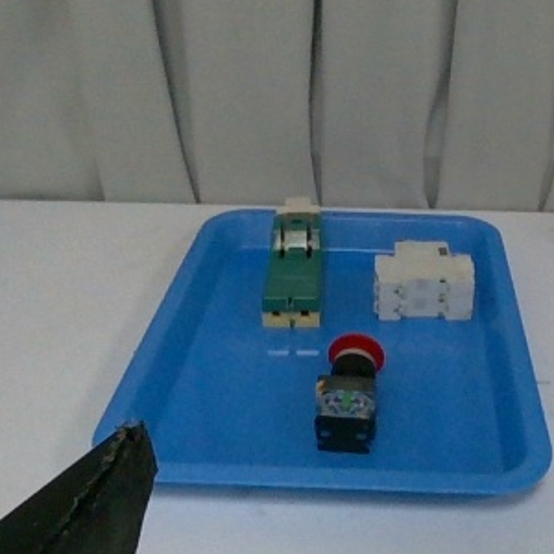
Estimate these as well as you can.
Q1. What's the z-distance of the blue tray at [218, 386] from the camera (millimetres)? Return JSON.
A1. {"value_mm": 517}

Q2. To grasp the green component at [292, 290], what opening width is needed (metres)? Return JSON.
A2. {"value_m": 0.04}

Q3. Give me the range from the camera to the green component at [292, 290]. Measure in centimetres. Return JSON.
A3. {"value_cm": 57}

